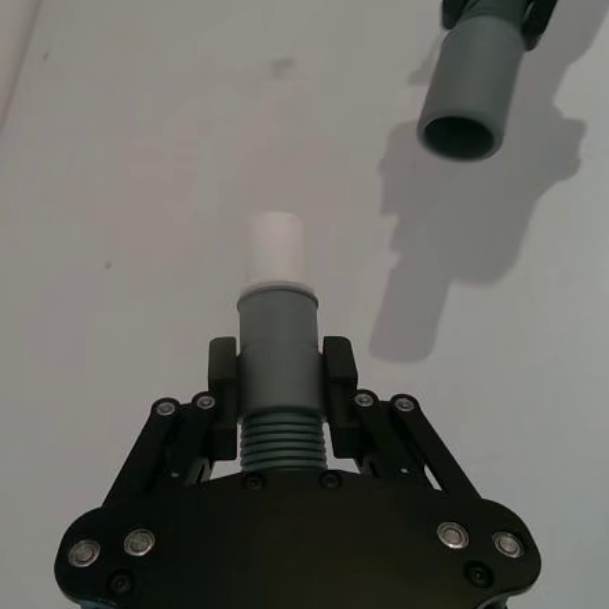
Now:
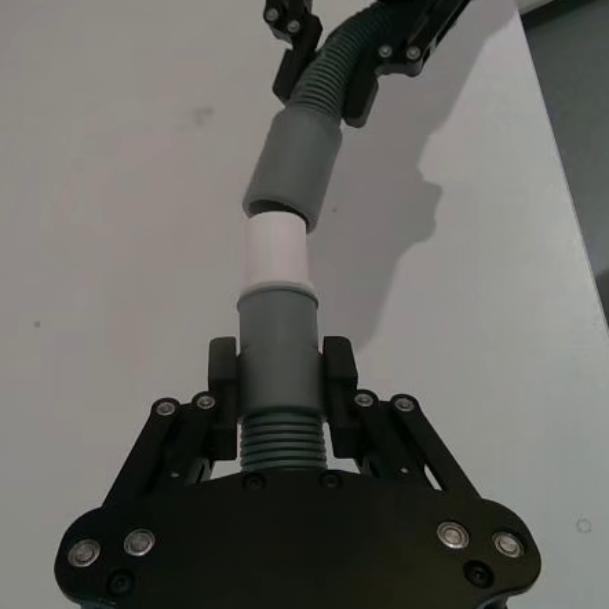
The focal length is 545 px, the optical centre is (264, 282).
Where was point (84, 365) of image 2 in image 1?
[155, 302]
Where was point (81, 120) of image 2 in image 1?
[165, 65]
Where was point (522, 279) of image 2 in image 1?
out of view
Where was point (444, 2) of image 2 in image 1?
out of view
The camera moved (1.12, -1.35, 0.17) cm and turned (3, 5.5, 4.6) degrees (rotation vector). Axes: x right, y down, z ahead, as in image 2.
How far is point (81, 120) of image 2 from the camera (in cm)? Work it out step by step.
Match in image 1: (165, 65)
Lens distortion: small
Without the rotation = (165, 65) rotated by (-3, -5.5, -4.6) degrees = (96, 103)
Disparity in y = 103 - 120 = -17 px
Pixels from centre = 103 - 282 = -179 px
Depth = (focal length * move down - pixels from centre * move ahead) / disparity = (545 * (-1.35) - (-179) * 0.17) / (-17) = (-735.75 - (-30.43)) / (-17) = -705.32 / (-17) = 41.5 cm
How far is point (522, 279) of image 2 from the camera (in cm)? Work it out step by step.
Match in image 1: out of view, so can't triangulate
Depth: about 25.4 cm
